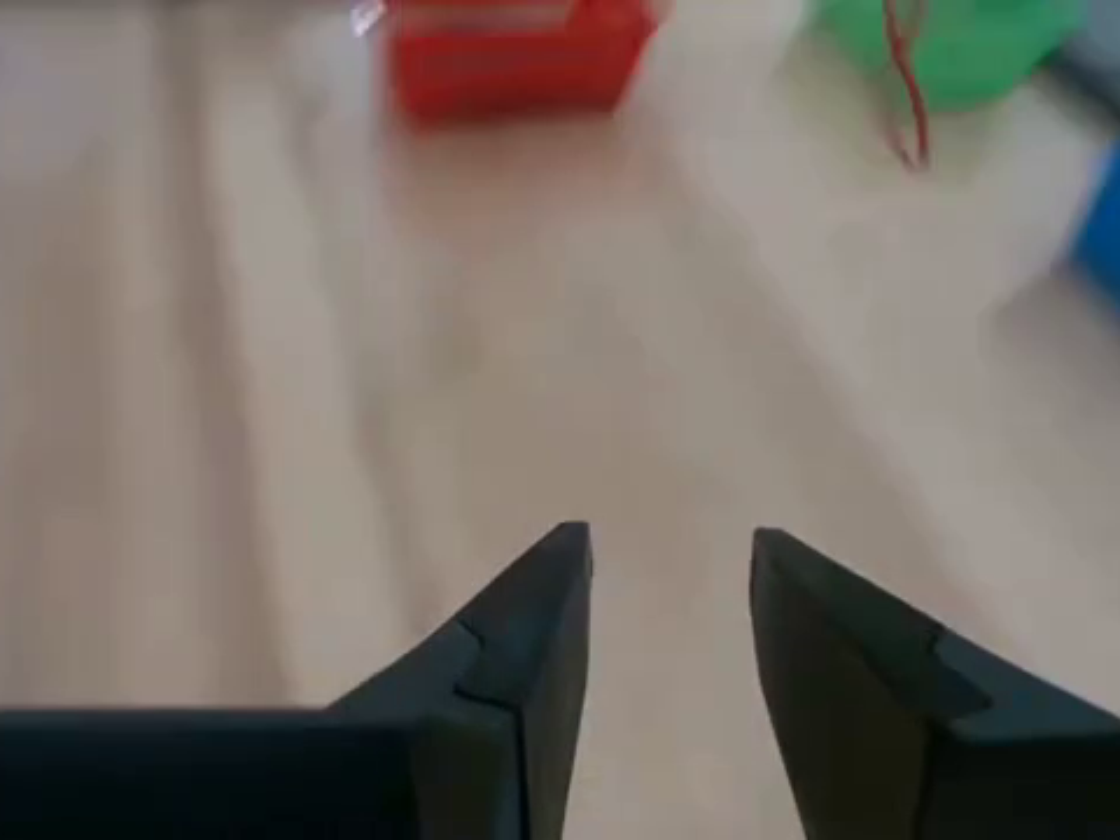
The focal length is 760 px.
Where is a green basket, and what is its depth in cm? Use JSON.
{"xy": [983, 45], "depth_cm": 44.8}
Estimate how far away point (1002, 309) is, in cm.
36.9
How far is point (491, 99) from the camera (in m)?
0.40
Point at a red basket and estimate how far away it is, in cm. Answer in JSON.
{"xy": [465, 71], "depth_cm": 37.8}
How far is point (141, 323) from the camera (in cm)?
30.4
